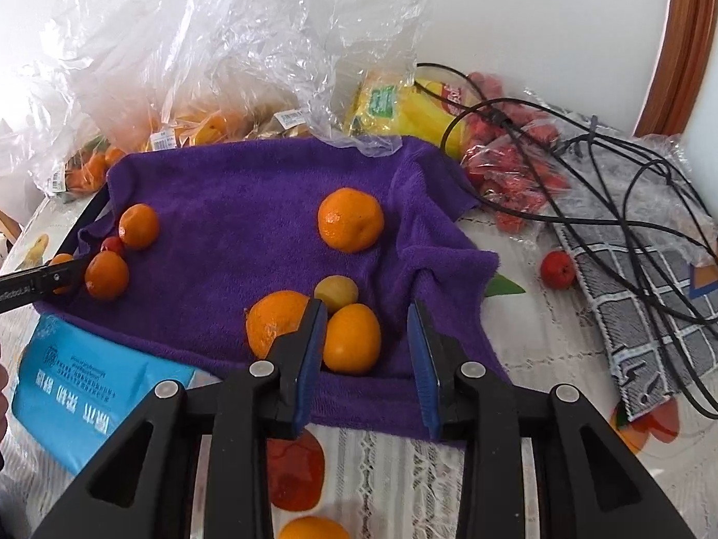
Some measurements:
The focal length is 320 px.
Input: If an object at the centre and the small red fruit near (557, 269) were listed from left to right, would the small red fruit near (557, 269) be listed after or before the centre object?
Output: after
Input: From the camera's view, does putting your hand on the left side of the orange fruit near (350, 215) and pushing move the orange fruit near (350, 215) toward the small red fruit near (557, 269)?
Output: yes
